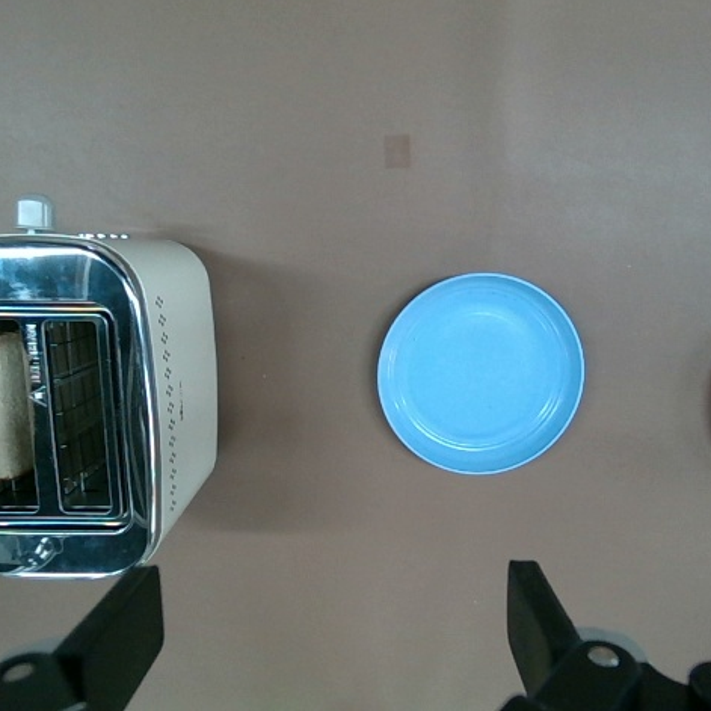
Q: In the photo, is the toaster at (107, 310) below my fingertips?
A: no
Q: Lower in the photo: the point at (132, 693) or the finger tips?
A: the point at (132, 693)
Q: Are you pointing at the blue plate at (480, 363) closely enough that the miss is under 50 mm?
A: no
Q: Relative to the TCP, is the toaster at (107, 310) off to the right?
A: no
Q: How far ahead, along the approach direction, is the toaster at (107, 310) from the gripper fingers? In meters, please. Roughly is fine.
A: around 0.23 m
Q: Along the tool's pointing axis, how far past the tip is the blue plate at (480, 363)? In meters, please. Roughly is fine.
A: around 0.41 m
